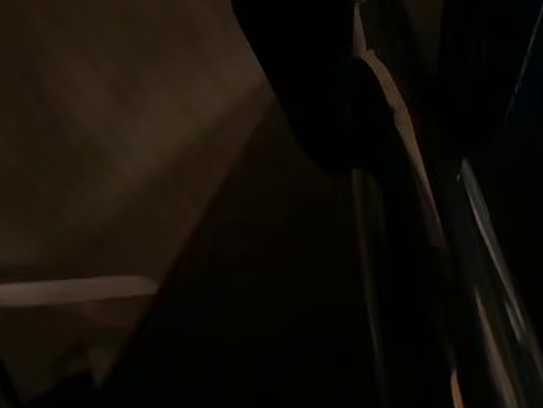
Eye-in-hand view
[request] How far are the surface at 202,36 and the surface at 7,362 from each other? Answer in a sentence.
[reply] The straight-line distance between the surface at 202,36 and the surface at 7,362 is 529 millimeters.
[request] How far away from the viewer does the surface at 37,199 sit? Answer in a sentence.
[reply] From the viewpoint of this photo, the surface at 37,199 is 842 millimeters away.
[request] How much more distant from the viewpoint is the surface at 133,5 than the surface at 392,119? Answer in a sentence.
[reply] The distance from the camera to the surface at 133,5 exceeds that to the surface at 392,119 by 625 millimeters.
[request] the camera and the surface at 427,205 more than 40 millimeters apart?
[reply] Yes
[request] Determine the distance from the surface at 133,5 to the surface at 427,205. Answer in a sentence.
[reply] The Euclidean distance from the surface at 133,5 to the surface at 427,205 measures 686 millimeters.
